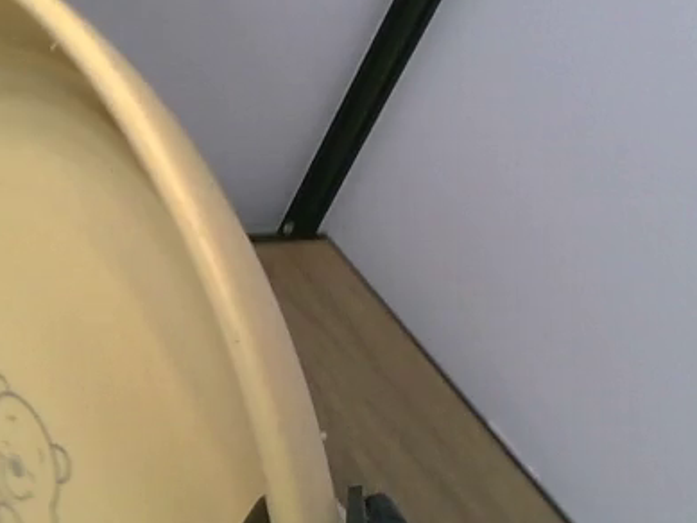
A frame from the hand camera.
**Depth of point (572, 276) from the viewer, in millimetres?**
I'd estimate 579 millimetres.

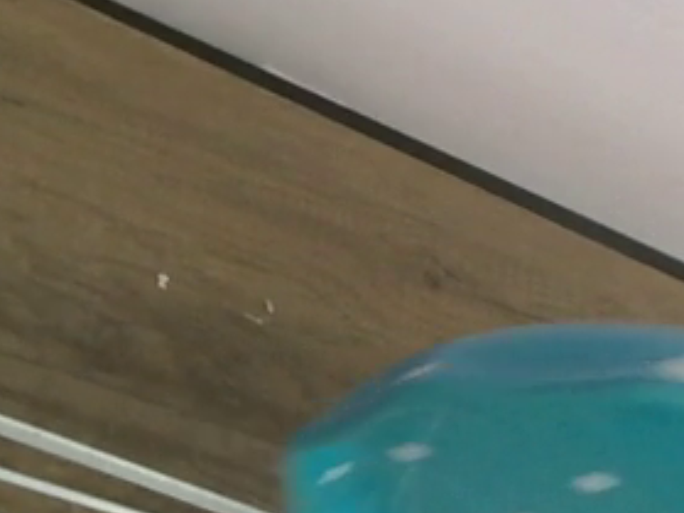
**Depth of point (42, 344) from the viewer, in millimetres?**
I'd estimate 468 millimetres.

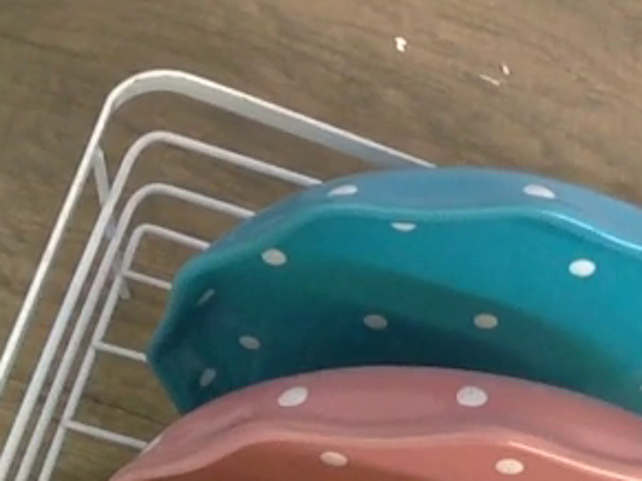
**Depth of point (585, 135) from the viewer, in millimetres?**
I'd estimate 465 millimetres.

